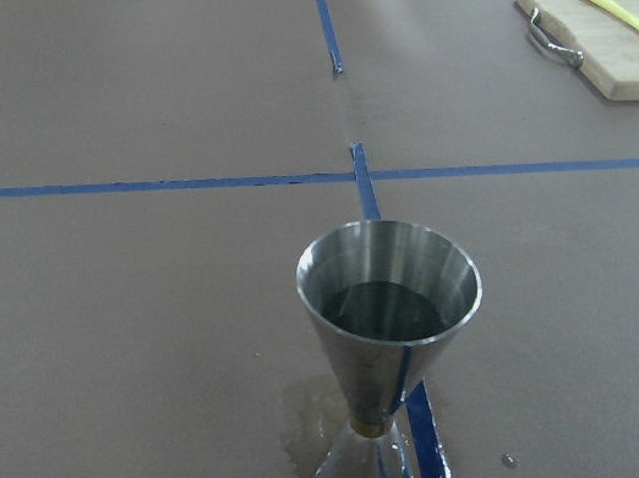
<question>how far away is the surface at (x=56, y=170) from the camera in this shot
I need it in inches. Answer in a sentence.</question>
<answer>It's about 15.6 inches away.</answer>
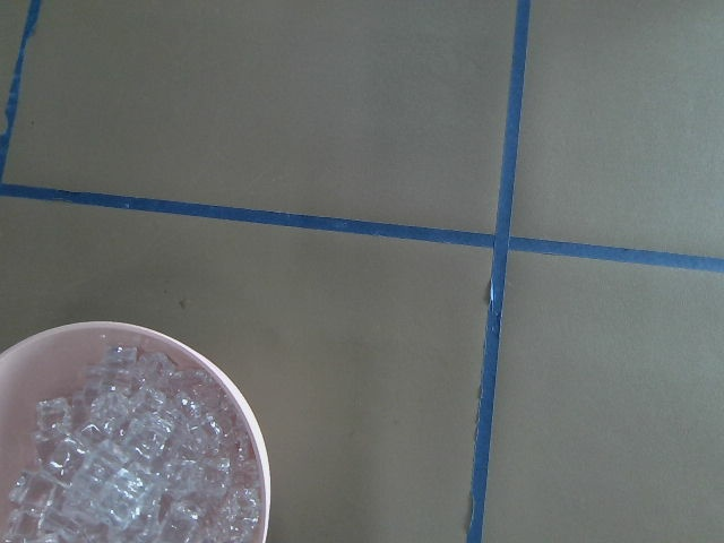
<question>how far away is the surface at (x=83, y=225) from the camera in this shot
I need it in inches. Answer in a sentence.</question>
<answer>It's about 16.3 inches away.</answer>
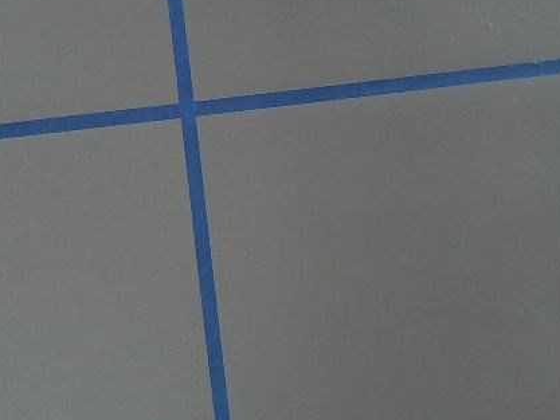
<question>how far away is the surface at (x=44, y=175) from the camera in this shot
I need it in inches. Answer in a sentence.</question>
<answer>It's about 16.0 inches away.</answer>
